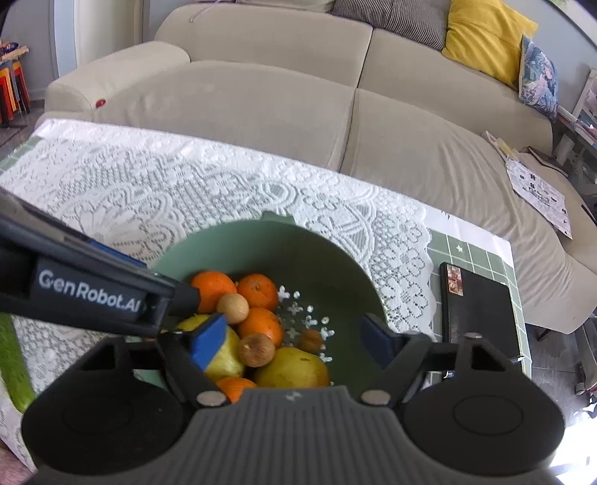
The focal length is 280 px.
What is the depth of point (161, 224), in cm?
34.7
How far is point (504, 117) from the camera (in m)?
0.855
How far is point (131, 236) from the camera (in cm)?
32.6
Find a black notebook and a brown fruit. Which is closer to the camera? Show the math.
Black notebook: at (475, 303), depth ≈ 32.9 cm
Brown fruit: at (256, 349), depth ≈ 20.1 cm
Compare the depths: 20.1 < 32.9
Closer: brown fruit
